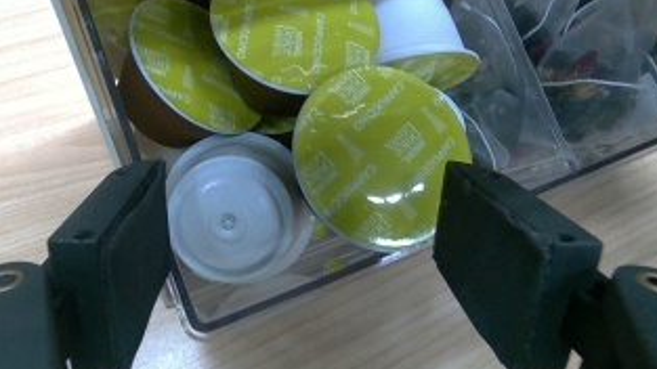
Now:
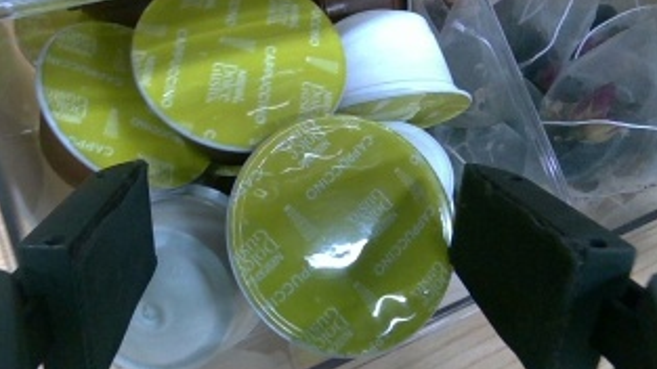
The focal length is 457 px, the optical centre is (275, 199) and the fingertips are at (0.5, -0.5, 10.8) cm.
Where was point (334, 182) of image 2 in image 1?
[375, 117]
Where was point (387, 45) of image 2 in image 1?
[409, 14]
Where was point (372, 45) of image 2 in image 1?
[398, 14]
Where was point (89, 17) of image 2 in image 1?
out of view
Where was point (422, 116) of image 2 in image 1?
[438, 78]
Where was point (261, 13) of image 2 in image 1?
out of view
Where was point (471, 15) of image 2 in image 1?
out of view
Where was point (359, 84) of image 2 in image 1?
[390, 46]
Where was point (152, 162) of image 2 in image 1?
[219, 111]
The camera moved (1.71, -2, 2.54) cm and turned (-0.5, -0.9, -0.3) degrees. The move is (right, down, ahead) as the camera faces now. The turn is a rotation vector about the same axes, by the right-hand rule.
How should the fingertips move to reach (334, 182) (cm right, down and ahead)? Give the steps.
Match in image 1: (375, 117)
Lens distortion: small
With the camera's turn undone = (375, 117) rotated by (0.5, 0.9, 0.3) degrees = (383, 113)
Shift in y = 113 - 182 = -69 px
Pixels from centre = 113 - 199 = -86 px
Depth = (focal length · move down - pixels from centre · move ahead) / shift = (457 · (-2) - (-86) · 2.54) / (-69) = (-914 - (-218.44)) / (-69) = -695.56 / (-69) = 10.1 cm
Right of the camera = (x - centre x) · depth / focal length = (334 - 275) · 10.1 / 457 = 1.3 cm
Down from the camera = (y - centre y) · depth / focal length = (182 - 199) · 10.1 / 457 = -0.4 cm
Offset = (right, down, depth) - fingertips = (1.3, -0.4, 10.1) - (0.5, -0.5, 10.8) = (0.8, 0.1, -0.7) cm
Between the fingers? yes
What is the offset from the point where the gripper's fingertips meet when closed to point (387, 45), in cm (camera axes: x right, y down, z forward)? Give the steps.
Match in image 1: (409, 14)
Lens distortion: small
With the camera's turn undone = (409, 14) rotated by (0.5, 0.9, 0.3) degrees = (418, 9)
Shift in y = 9 - 45 = -36 px
Pixels from centre = 9 - 199 = -190 px
Depth = (focal length · move down - pixels from centre · move ahead) / shift = (457 · (-2) - (-190) · 2.54) / (-36) = (-914 - (-482.6)) / (-36) = -431.4 / (-36) = 12.0 cm
Right of the camera = (x - centre x) · depth / focal length = (387 - 275) · 12.0 / 457 = 2.9 cm
Down from the camera = (y - centre y) · depth / focal length = (45 - 199) · 12.0 / 457 = -4.0 cm
Offset = (right, down, depth) - fingertips = (2.9, -4.0, 12.0) - (0.5, -0.5, 10.8) = (2.4, -3.5, 1.2) cm
Between the fingers? no
